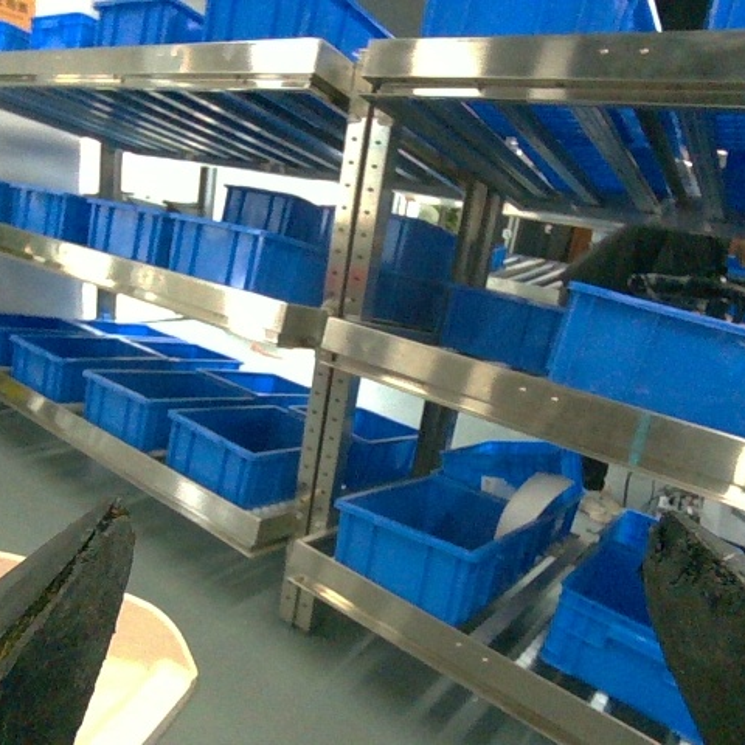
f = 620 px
Query: Homework: in the wrist camera image, how far above or below the gripper axis is the tray at column 155, row 668? Tell me briefly.
Result: Target offset 19.5 cm down.
Query: How deep is the tray at column 155, row 668 relative to the fingertips, in the gripper's pointing direction? Tell me briefly.
Result: Approx. 11.0 cm.
Query: Measure the sideways offset of the tray at column 155, row 668 from the jaws. Tell me briefly.
Result: 9.4 cm left, more or less.
